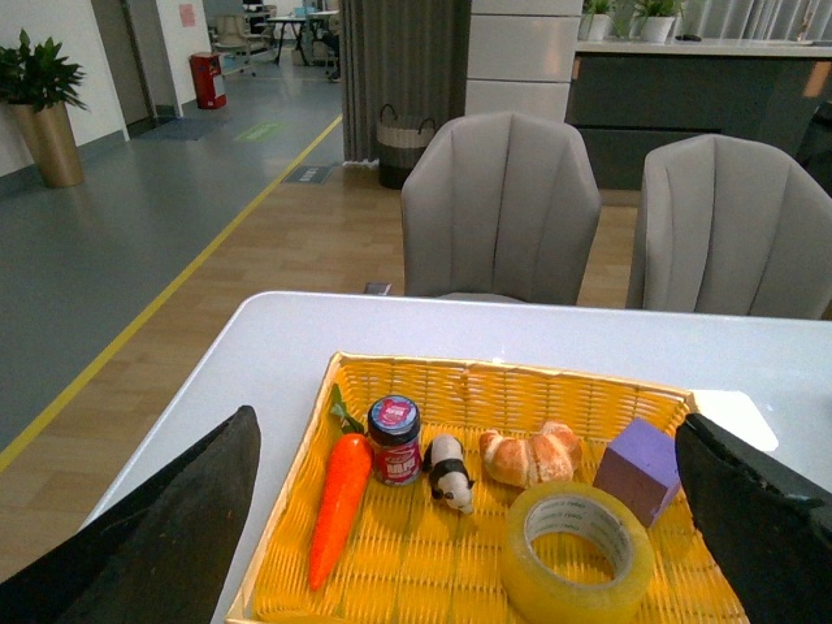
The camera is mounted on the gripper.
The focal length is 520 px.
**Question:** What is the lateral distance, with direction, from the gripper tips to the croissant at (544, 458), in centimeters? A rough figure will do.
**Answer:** right: 11 centimeters

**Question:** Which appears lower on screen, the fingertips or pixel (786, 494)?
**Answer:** pixel (786, 494)

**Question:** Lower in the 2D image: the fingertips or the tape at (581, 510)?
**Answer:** the tape at (581, 510)

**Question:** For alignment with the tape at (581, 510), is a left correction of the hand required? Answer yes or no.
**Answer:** no

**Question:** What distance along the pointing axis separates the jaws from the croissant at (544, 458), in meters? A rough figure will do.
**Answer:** 0.26 meters

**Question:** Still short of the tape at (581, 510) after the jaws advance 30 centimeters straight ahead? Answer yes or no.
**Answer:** no

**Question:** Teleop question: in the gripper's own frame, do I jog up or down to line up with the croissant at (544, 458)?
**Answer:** down

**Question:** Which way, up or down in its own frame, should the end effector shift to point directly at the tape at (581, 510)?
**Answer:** down

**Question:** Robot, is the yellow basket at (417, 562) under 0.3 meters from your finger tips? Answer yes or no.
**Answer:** no

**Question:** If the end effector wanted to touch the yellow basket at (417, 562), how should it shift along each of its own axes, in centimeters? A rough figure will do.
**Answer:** left: 1 centimeter, down: 32 centimeters, forward: 19 centimeters

